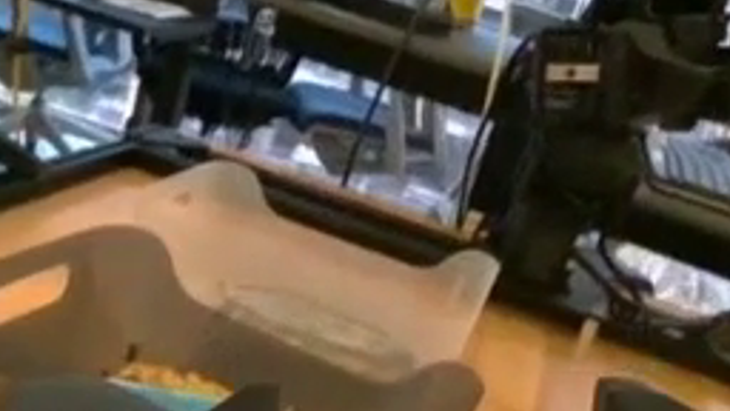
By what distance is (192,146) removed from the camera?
0.859 meters

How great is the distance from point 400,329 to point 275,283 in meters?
0.094

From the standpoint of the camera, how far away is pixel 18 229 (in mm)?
606

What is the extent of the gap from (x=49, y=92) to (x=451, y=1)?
237.6 centimetres

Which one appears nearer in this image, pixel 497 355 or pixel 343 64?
pixel 497 355

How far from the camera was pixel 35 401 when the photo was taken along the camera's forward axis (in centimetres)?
31.8

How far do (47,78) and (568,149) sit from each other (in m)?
2.901

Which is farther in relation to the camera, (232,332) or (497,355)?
(497,355)

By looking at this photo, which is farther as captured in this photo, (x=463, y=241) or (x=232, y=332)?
(x=463, y=241)

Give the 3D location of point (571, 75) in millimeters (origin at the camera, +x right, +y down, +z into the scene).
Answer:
(127, -80, 582)

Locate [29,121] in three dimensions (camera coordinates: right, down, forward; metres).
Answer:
(-1.247, -0.311, 3.407)

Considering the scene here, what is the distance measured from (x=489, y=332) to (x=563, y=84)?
20.2 cm

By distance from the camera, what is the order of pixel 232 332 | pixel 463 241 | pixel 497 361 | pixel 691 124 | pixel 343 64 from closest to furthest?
1. pixel 232 332
2. pixel 691 124
3. pixel 497 361
4. pixel 463 241
5. pixel 343 64

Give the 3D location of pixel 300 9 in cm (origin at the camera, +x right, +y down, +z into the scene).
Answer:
(-8.0, -23.9, 114.8)

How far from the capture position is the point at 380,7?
1.194m

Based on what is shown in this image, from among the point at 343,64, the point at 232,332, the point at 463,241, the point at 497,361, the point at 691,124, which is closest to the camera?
the point at 232,332

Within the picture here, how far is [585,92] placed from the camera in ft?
1.921

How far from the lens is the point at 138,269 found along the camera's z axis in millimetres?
448

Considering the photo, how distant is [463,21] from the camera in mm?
1225

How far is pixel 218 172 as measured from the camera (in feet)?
1.978

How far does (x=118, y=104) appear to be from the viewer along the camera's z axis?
3396mm

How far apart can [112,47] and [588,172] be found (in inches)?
110.45

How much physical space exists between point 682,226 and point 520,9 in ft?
1.332
